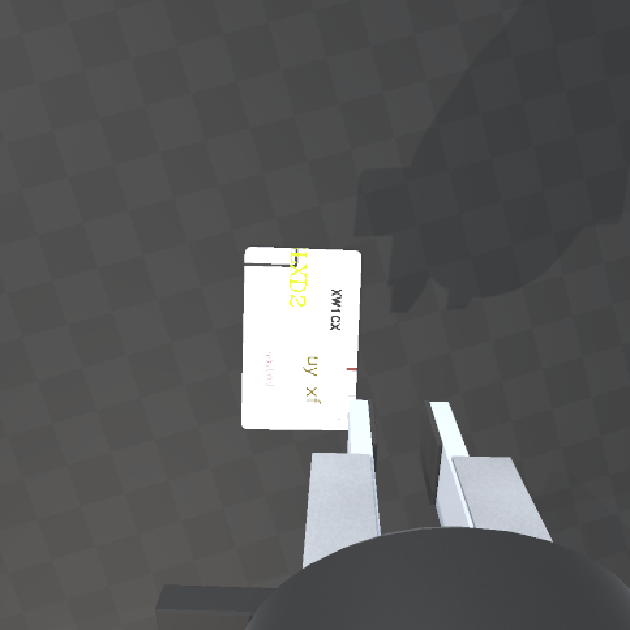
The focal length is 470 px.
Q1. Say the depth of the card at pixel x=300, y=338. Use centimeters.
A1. 22.2 centimeters.

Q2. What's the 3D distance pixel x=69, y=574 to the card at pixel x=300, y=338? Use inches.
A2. 6.2 inches.

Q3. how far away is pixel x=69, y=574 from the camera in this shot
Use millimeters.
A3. 231 millimeters.

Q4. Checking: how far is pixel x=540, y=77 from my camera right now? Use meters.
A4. 0.213 meters.

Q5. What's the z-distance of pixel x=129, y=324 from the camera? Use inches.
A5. 8.6 inches.

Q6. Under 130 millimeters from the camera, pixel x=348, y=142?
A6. No.

